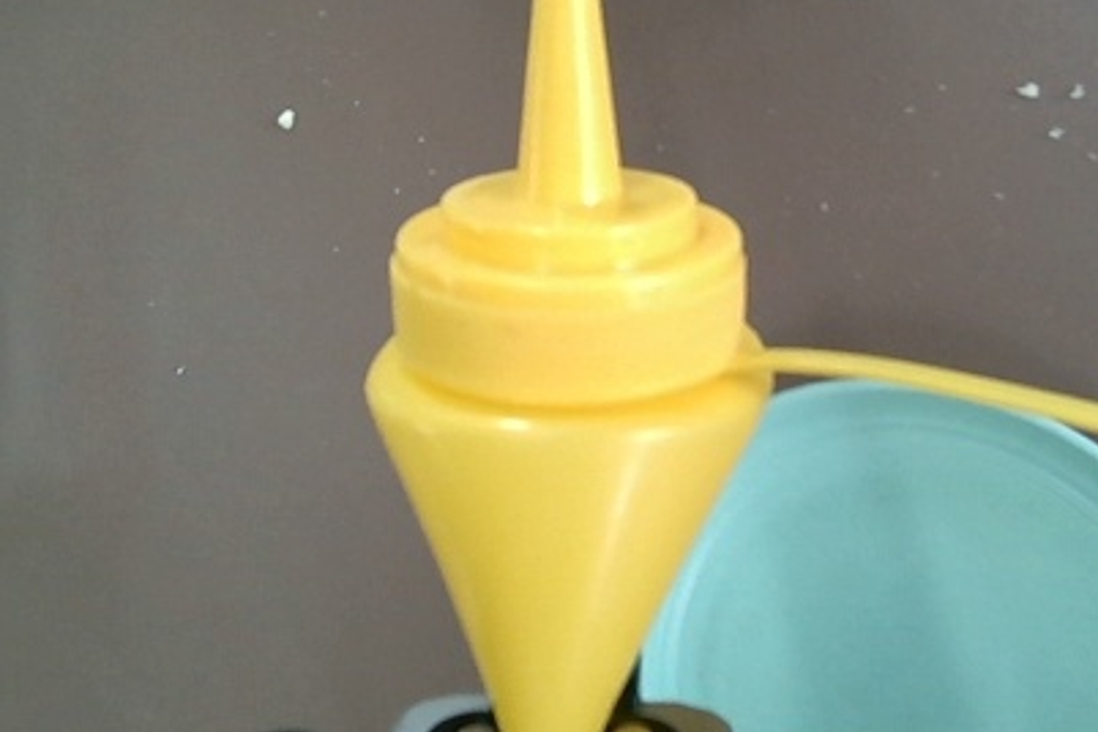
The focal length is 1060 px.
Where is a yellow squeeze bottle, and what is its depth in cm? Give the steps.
Location: (561, 397)
Edge pixels: (378, 359), (719, 485)
Size in the image = sqrt((719 - 378)**2 + (485 - 359)**2) = 364 px
Real size ~ 3.8 cm
Depth = focal length * real size / size in the image = 1060 * 3.8 / 364 = 11.1 cm
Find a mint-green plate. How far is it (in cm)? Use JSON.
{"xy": [932, 585], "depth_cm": 30.0}
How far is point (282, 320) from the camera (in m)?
0.44
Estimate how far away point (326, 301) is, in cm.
42.5
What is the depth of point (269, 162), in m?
0.45
